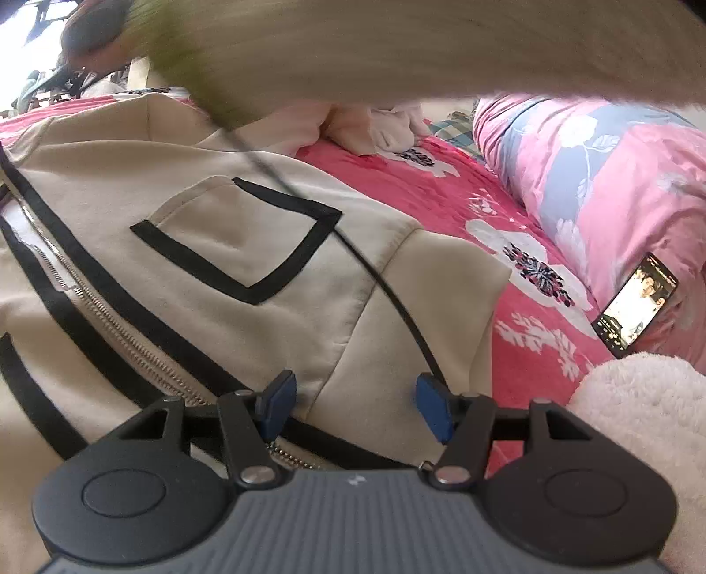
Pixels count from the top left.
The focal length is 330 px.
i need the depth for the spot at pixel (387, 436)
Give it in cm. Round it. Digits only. 15
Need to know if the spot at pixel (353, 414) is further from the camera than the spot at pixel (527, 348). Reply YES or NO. NO
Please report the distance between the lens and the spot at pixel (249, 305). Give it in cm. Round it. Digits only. 18
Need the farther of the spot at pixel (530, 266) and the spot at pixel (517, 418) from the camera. spot at pixel (530, 266)
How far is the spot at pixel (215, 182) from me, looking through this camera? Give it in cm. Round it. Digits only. 25
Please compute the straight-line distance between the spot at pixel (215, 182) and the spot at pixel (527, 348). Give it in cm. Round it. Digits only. 32
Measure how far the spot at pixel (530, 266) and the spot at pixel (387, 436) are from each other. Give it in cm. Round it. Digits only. 42
